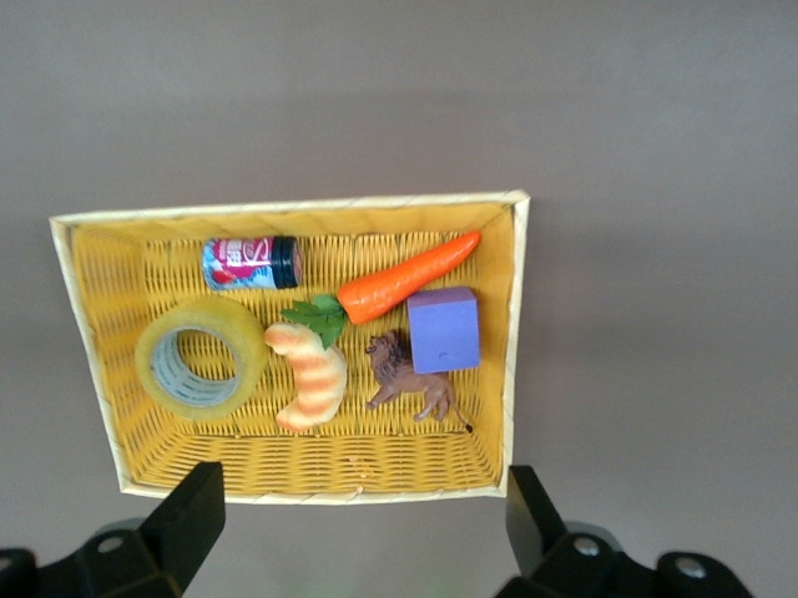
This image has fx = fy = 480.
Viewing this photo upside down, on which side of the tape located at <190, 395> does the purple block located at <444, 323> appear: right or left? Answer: Left.
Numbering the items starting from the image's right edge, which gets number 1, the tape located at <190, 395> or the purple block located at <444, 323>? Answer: The purple block.
